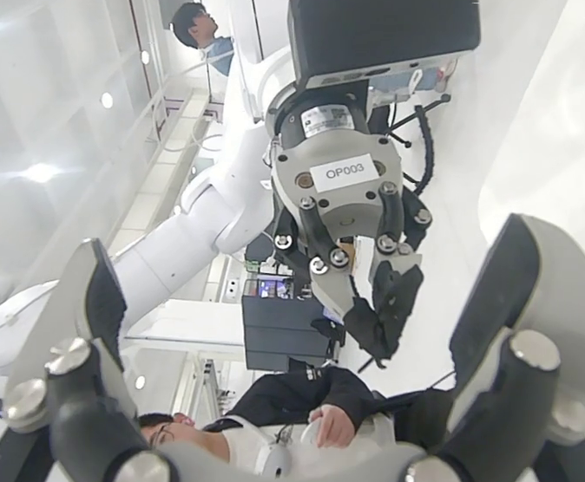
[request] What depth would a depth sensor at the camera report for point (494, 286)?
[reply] around 3.7 in
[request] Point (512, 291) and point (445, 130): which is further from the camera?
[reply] point (445, 130)
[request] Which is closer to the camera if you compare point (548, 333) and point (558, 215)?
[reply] point (548, 333)
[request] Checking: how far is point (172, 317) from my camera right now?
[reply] around 216.5 in
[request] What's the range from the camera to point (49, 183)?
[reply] around 198.3 in
